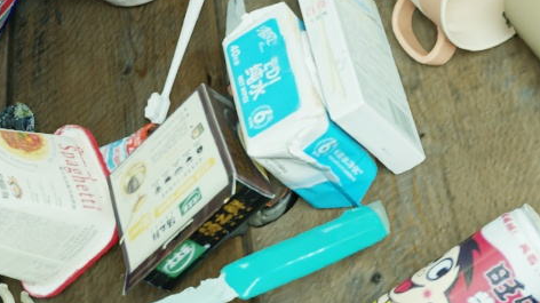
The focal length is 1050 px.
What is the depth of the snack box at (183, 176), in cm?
75.4
